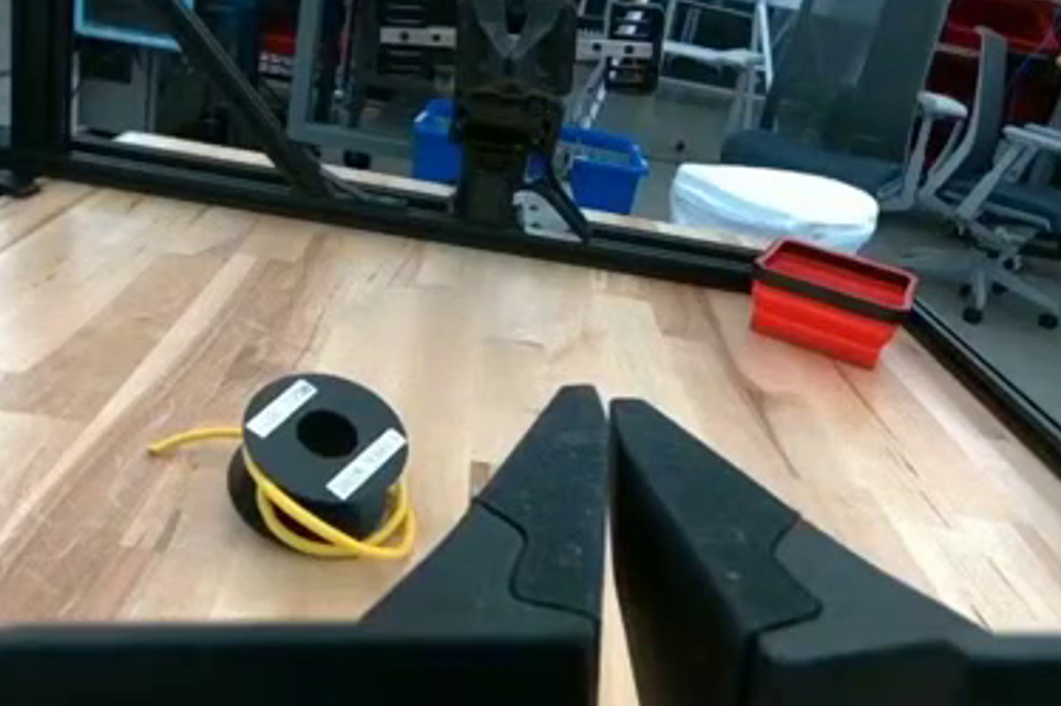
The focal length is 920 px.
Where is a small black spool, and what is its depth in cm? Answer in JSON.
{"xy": [324, 429], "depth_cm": 38.7}
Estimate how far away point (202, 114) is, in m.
2.92
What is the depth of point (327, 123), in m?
2.72
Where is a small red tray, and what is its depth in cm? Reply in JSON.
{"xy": [829, 299], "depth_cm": 66.3}
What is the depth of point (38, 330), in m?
0.50
